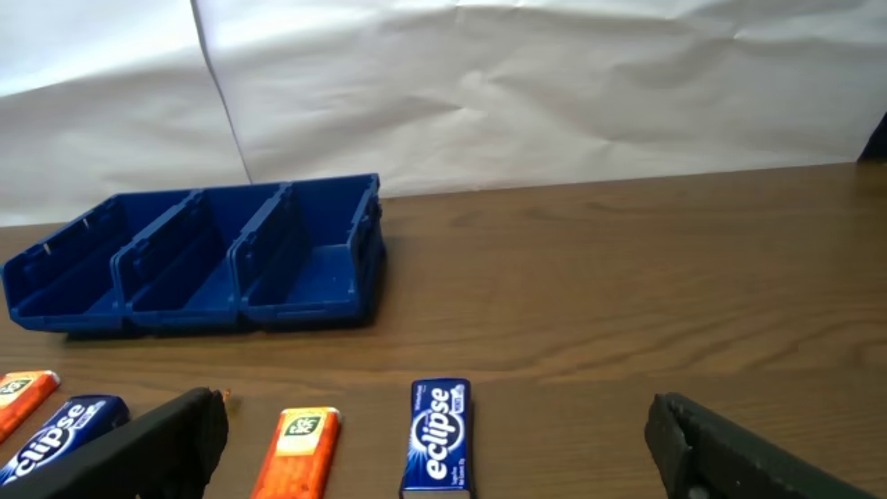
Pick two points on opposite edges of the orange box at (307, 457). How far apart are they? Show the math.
Physical span ≈ 3.9 cm
Edges: (269, 447), (330, 463)
Span in pixels = √((330 − 269)² + (463 − 447)²) = 63 px
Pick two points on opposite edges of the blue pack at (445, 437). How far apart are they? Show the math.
Physical span ≈ 3.5 cm
Edges: (409, 438), (470, 437)
Span in pixels = √((470 − 409)² + (438 − 437)²) = 61 px
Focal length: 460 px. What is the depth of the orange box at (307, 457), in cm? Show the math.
Distance from the camera = focal length × physical span / span in pixels = 460 × 3.9 / 63 = 28.5 cm
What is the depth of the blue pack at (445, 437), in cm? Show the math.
Distance from the camera = focal length × physical span / span in pixels = 460 × 3.5 / 61 = 26.4 cm
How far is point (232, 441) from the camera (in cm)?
30.1
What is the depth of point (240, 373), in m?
0.356
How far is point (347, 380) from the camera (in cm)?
34.0
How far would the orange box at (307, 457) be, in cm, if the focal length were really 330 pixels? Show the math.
Distance from the camera = focal length × physical span / span in pixels = 330 × 3.9 / 63 = 20.4 cm
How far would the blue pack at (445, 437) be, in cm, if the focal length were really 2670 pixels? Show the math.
Distance from the camera = focal length × physical span / span in pixels = 2670 × 3.5 / 61 = 153.2 cm
